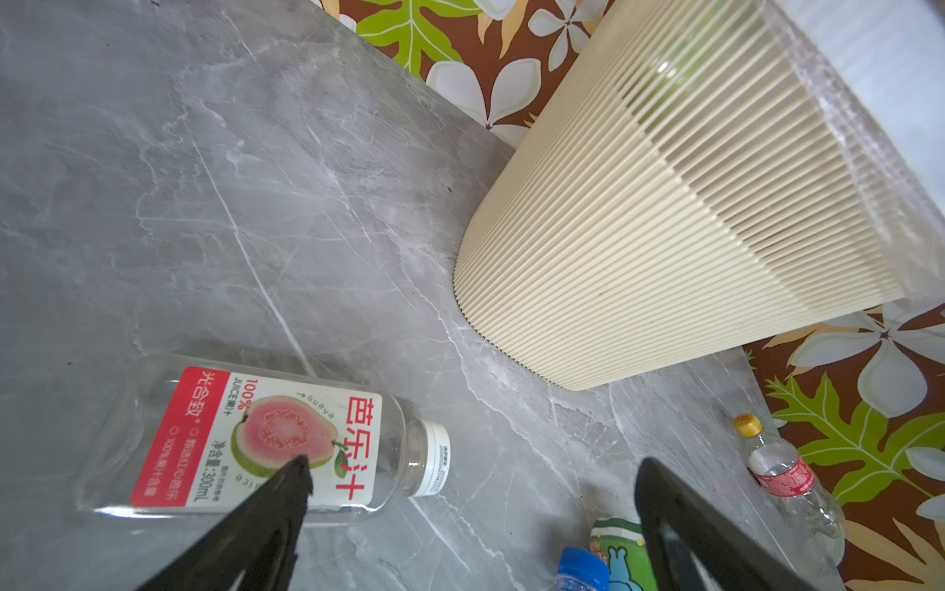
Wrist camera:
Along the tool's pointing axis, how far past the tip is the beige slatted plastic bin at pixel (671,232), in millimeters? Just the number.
114

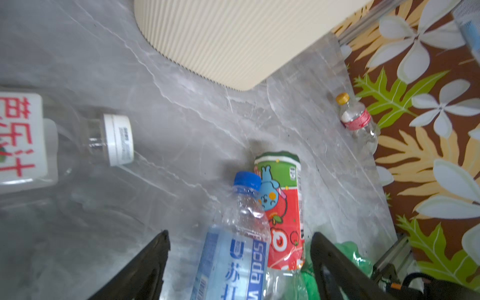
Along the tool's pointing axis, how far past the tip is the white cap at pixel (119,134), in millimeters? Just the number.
57

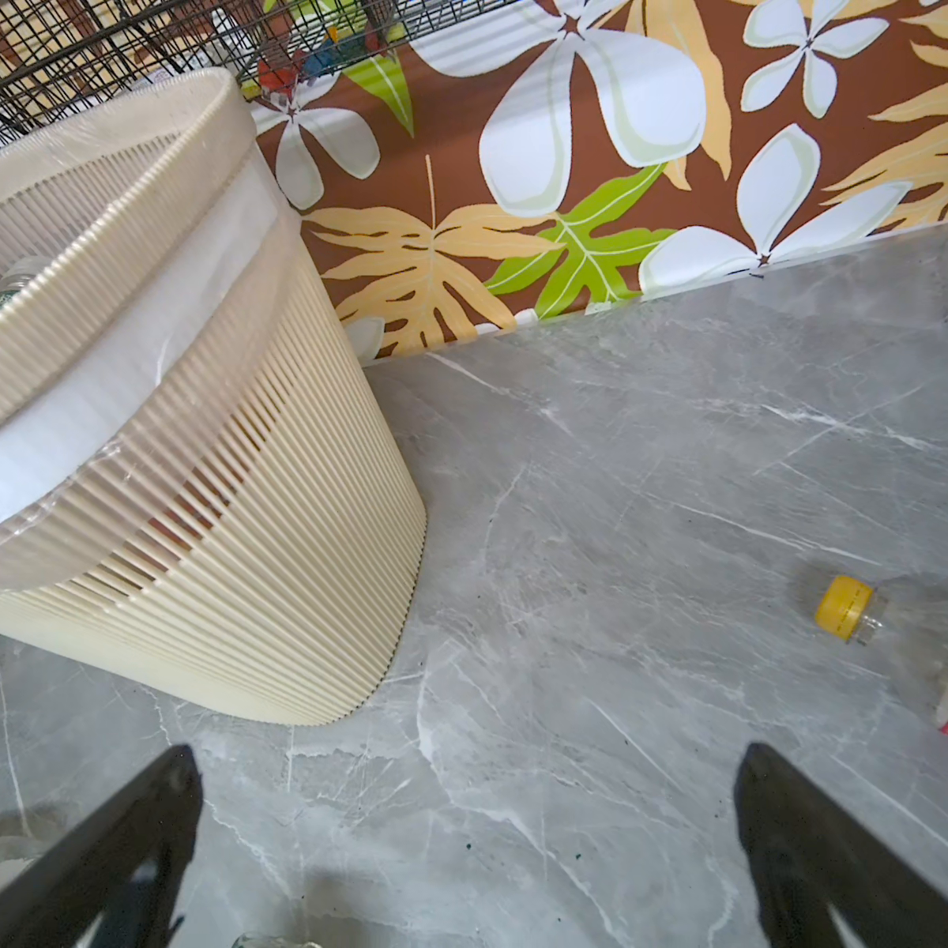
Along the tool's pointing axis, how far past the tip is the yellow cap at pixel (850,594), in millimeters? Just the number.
161

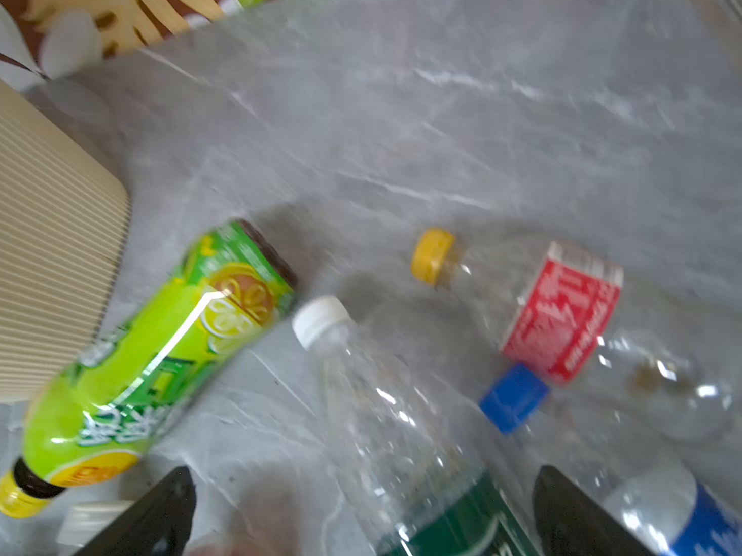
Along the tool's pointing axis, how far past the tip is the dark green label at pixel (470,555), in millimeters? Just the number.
10

